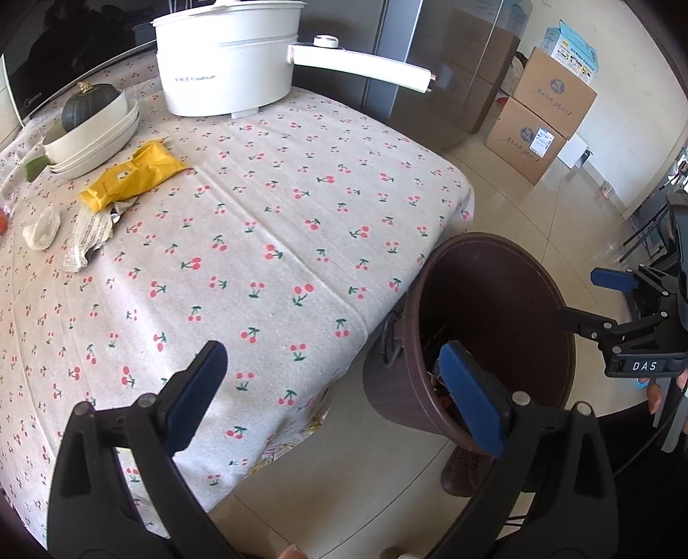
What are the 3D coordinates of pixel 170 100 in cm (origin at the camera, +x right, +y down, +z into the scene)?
(-23.9, -25.1, 27.4)

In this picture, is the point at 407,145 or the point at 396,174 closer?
the point at 396,174

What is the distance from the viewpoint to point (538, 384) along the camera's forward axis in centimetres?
26.1

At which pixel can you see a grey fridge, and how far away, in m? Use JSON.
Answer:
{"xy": [430, 65], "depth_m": 0.378}

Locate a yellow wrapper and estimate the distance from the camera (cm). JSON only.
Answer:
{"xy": [133, 176], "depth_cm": 19.7}

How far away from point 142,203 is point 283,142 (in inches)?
6.93

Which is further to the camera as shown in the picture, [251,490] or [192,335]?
[251,490]

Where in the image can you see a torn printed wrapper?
[88,234]

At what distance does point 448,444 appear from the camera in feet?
1.346

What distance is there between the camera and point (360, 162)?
0.281m

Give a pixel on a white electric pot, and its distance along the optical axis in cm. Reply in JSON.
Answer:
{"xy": [228, 65], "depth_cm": 23.8}

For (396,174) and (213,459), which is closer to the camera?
(213,459)

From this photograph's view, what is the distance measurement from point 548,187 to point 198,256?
1.521m

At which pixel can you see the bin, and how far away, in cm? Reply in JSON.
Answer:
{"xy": [508, 301], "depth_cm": 33.5}

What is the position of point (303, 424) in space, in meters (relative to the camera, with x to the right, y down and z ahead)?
(-0.030, 0.159, 0.239)

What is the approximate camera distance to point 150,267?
0.587 ft

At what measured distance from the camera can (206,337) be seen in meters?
0.157

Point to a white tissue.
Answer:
(41,230)

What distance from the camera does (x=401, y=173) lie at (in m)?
0.278

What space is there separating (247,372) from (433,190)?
0.828 feet

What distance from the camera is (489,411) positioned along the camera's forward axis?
0.210ft

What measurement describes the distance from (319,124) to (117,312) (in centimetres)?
32.8

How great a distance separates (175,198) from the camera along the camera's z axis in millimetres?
222
